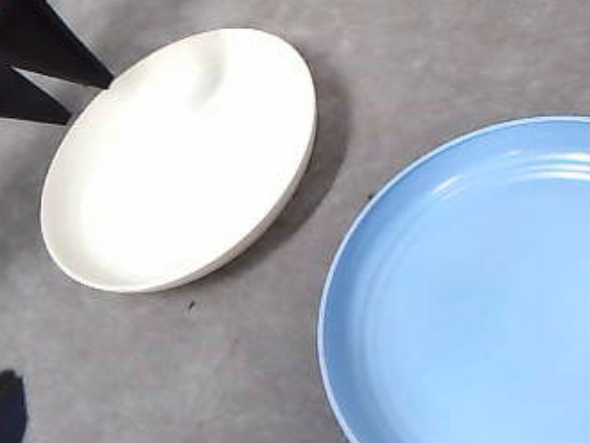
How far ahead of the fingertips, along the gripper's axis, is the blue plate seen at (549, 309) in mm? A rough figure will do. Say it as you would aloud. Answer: Two hundred twenty-three millimetres.
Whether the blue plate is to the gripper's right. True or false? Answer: True.
